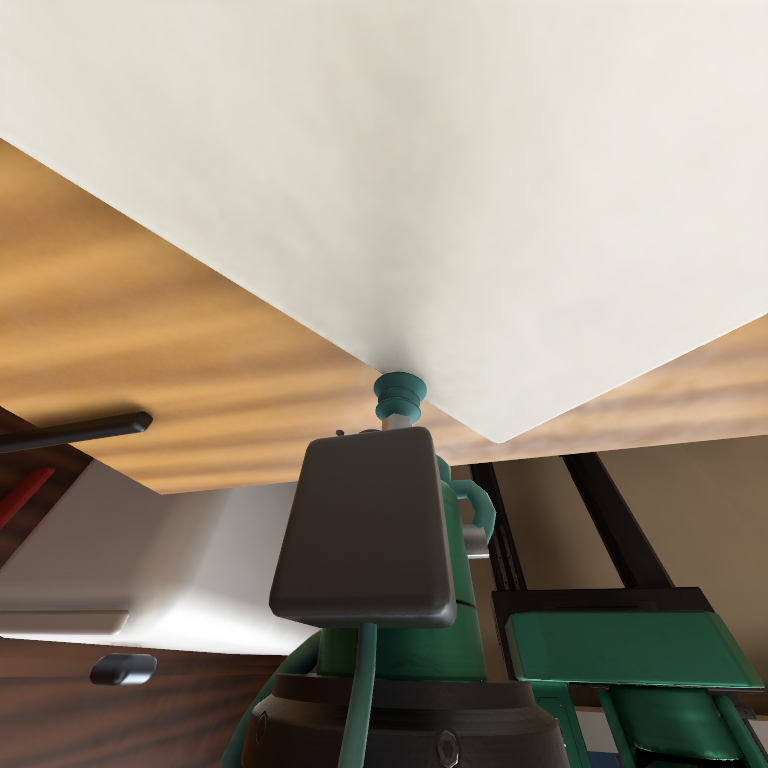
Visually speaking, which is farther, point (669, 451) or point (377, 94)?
point (669, 451)

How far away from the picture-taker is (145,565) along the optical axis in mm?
321

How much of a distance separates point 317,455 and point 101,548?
472mm

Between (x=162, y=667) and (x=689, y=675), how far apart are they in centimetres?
96.7

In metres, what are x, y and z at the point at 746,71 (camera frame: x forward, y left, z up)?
(0.060, -0.078, 0.067)

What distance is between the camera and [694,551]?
97.3 centimetres

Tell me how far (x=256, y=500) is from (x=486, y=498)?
47.6 centimetres

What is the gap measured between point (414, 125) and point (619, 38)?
43mm

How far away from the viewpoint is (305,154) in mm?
72

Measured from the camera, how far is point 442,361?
0.119 metres

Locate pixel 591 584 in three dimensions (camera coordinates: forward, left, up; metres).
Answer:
(0.977, -0.722, -0.697)

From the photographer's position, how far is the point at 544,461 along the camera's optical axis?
4.300ft

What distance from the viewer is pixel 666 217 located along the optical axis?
80 millimetres

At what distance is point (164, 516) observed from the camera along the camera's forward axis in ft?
1.177

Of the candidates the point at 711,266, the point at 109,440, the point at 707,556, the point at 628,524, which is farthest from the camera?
the point at 707,556

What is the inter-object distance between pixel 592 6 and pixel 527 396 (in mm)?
114

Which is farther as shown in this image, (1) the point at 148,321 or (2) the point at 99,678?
(2) the point at 99,678

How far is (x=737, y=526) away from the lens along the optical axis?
0.992 metres

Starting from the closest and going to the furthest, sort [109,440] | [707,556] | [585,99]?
[585,99] → [109,440] → [707,556]

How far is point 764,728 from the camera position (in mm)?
617

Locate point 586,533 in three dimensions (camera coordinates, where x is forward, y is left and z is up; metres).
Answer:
(1.081, -0.780, -0.576)

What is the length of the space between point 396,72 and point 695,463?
68.24 inches

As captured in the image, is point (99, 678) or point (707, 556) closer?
point (99, 678)
